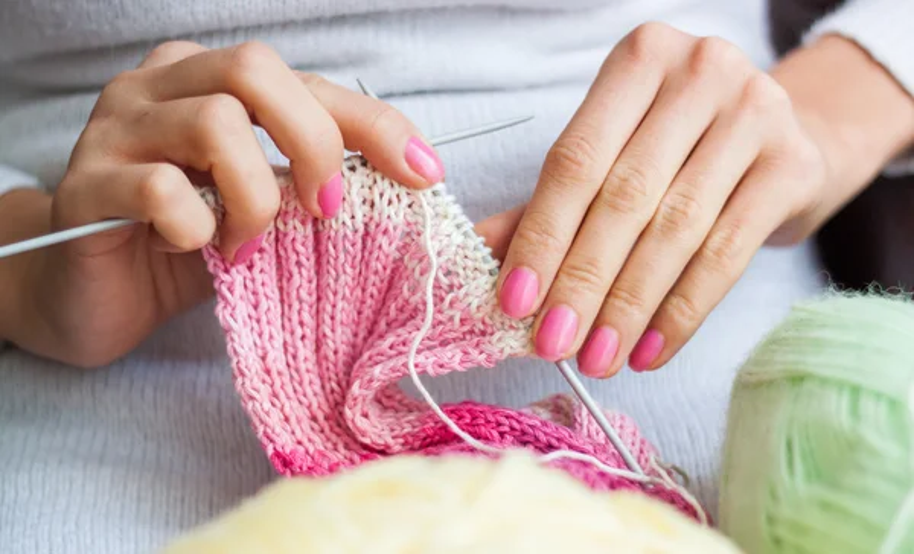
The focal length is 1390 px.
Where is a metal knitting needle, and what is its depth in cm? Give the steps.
Pixel: (575, 381)
Edge pixels: (358, 79), (639, 472)
Apparent size = √((639 − 358)² + (472 − 79)²) = 483 px
Physical size ≈ 14.0 cm
Depth = focal length × physical size / apparent size = 1390 × 14.0 / 483 = 40.3 cm
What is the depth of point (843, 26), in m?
0.517
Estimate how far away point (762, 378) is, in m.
0.369
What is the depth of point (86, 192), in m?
0.397
